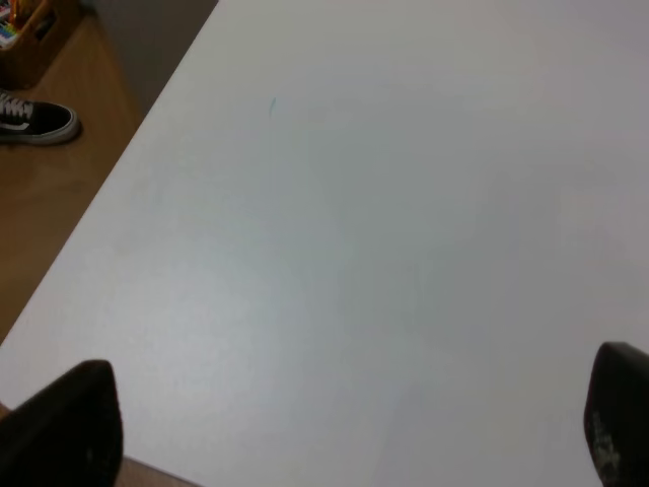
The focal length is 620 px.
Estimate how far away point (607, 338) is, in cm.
36.7
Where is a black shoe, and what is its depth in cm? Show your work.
Location: (29, 117)
Edge pixels: (37, 145), (41, 102)
Size in pixels = √((41 - 37)² + (145 - 102)²) = 43 px
Actual size ≈ 9.7 cm
Depth = focal length · actual size / size in pixels = 620 · 9.7 / 43 = 139.9 cm
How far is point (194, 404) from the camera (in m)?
0.343
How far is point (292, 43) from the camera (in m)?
0.478
